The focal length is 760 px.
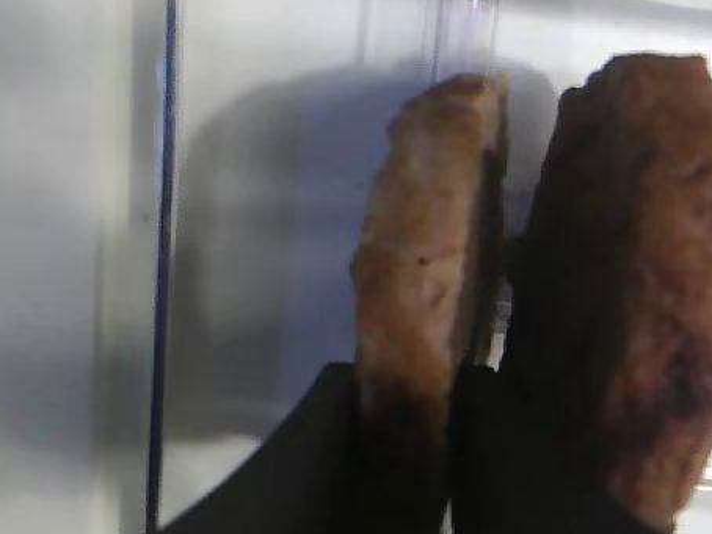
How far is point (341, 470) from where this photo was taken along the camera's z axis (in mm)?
93

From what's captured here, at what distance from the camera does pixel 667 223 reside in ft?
0.306

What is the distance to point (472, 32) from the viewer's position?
0.168 metres

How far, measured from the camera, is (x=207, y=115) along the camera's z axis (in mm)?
176

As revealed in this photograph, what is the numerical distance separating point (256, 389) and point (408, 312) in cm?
11.0

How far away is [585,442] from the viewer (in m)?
0.101

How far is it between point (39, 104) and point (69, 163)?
0.046 feet

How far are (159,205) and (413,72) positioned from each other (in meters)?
0.066

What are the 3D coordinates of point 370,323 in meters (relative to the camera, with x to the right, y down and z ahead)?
(0.002, 0.007, 0.096)

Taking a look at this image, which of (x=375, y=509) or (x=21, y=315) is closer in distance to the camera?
(x=375, y=509)

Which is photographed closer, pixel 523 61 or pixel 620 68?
pixel 620 68

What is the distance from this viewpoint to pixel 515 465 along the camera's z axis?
8.6 cm

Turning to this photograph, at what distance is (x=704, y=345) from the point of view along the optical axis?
0.089 m

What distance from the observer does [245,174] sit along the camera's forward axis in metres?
0.179

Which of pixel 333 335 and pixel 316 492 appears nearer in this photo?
pixel 316 492

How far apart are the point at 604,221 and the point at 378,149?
7.7 centimetres

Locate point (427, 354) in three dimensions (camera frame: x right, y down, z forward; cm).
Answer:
(0.9, 1.1, 9.5)

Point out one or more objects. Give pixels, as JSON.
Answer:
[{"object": "meat patties", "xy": [555, 304]}]
